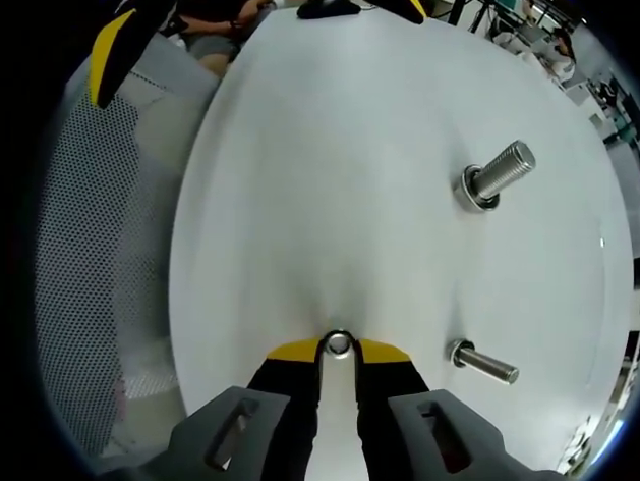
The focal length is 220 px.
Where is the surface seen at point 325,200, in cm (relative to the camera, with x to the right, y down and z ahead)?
(0.3, -2.6, 13.9)

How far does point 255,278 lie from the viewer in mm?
132

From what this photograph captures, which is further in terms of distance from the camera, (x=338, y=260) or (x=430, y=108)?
(x=430, y=108)

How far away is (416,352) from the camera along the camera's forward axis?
4.53 inches

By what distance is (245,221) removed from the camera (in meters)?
0.140

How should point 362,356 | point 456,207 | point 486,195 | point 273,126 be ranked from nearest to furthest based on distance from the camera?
point 362,356 < point 486,195 < point 456,207 < point 273,126

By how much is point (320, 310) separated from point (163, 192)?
0.168 metres

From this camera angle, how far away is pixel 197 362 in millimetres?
123

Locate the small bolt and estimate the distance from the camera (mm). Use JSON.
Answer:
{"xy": [484, 363], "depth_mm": 77}

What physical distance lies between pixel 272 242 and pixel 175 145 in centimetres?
14.4

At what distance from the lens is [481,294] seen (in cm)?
11.8

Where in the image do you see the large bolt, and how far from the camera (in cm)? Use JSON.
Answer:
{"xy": [492, 175], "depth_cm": 9.5}

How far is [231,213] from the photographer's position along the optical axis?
0.142 meters

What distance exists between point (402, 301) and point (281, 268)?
0.078m

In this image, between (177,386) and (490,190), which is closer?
(490,190)

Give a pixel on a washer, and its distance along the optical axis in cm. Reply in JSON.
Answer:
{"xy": [339, 343], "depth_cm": 11.8}

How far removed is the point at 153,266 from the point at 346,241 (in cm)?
16.9

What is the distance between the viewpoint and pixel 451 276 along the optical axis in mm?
123

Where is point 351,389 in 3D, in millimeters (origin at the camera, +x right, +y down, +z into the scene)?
(19, 95, 113)

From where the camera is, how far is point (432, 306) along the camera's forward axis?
0.395 feet
